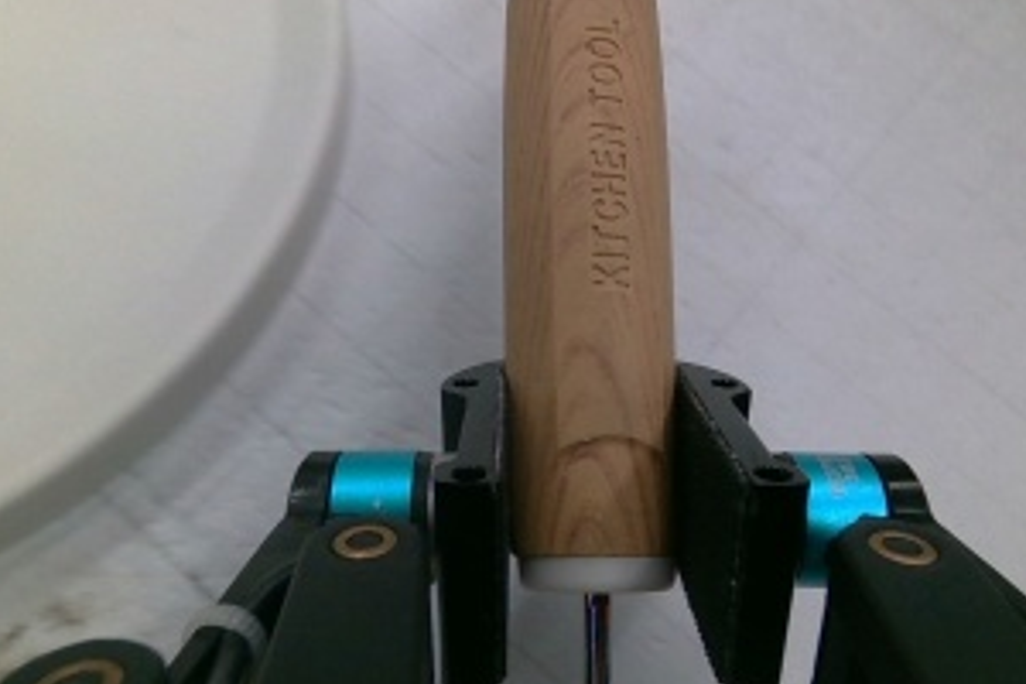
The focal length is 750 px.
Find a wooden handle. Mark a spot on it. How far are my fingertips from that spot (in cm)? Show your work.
Where the fingertips would meet: pixel (580, 442), depth ≈ 11.4 cm
Wooden handle: pixel (589, 227), depth ≈ 8.8 cm
Forward = object depth - fingertip depth = 8.8 - 11.4 = -2.6 cm
Right of the fingertips ≈ -0.1 cm
Down from the fingertips ≈ -2.7 cm
Distance = √(forward² + right² + down²) = √((-2.6)² + (-0.1)² + (-2.7)²) = 3.7 cm
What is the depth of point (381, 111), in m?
0.149
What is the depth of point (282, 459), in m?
0.123
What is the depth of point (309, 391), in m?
0.128
